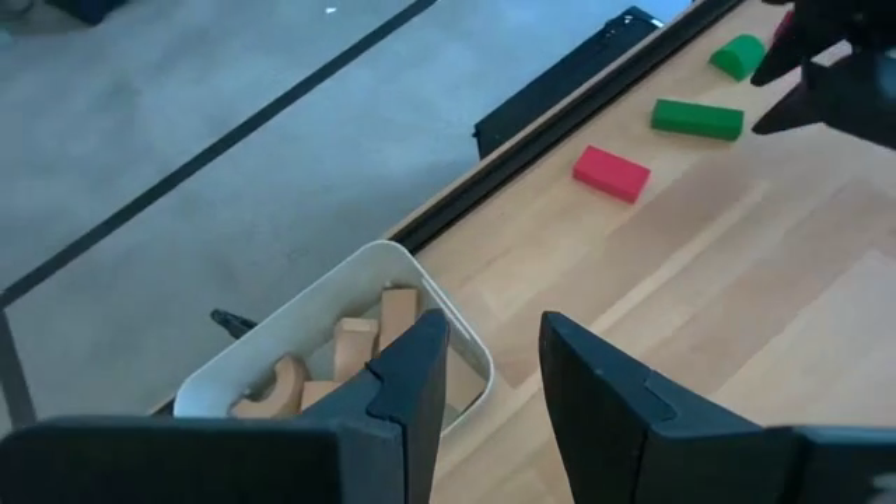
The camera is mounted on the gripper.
### After mirroring the image horizontally, which of the two has the smaller x coordinate, the tan wooden block near (356, 329) or the green block near (697, 119)?
[A] the tan wooden block [B] the green block
[B]

### To slide the red block near (608, 172) until it touches the tan wooden block near (356, 329), which way, right or left, must the red block near (608, 172) be pushed as seen in the image?
[A] left [B] right
[A]

### Pulling the red block near (608, 172) to centre it in the picture: is the trailing edge its right or left side?
[A] right [B] left
[A]

### Cropping away the half of the image without the green block near (697, 119), which half would be kept, left or right?
[A] right [B] left
[A]

